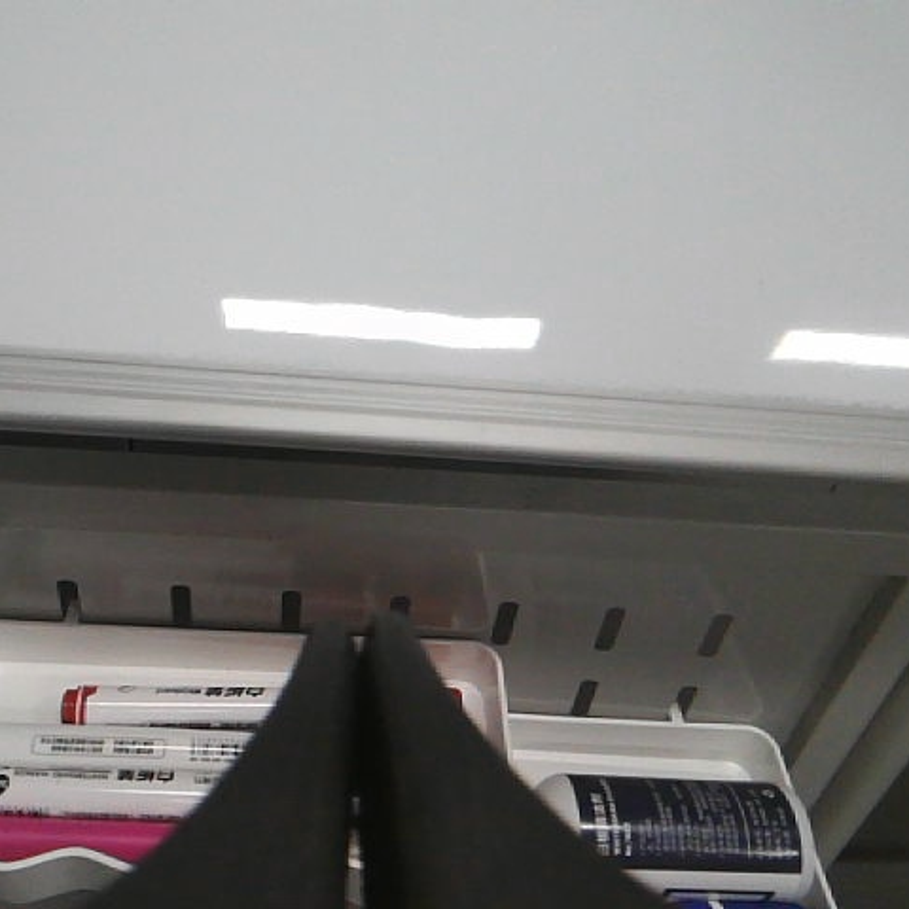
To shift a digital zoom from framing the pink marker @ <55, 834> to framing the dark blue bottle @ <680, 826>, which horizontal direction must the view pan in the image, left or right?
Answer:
right
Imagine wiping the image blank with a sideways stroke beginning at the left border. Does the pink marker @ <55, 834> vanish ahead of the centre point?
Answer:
yes
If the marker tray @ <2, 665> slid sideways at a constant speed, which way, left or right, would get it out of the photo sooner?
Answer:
left
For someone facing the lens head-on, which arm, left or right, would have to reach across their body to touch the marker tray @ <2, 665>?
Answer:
left
